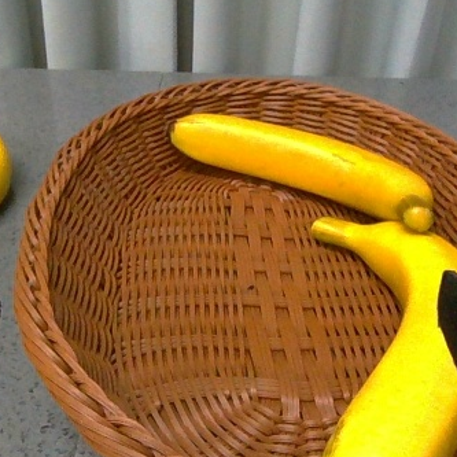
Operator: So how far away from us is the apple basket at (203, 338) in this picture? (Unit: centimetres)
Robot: roughly 27.9 centimetres
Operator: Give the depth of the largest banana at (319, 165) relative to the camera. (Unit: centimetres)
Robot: roughly 36.2 centimetres
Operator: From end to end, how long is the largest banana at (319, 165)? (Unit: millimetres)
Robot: roughly 179 millimetres
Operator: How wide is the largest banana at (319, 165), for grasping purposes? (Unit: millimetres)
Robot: roughly 38 millimetres
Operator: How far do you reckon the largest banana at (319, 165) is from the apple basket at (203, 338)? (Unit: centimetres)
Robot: roughly 14.7 centimetres
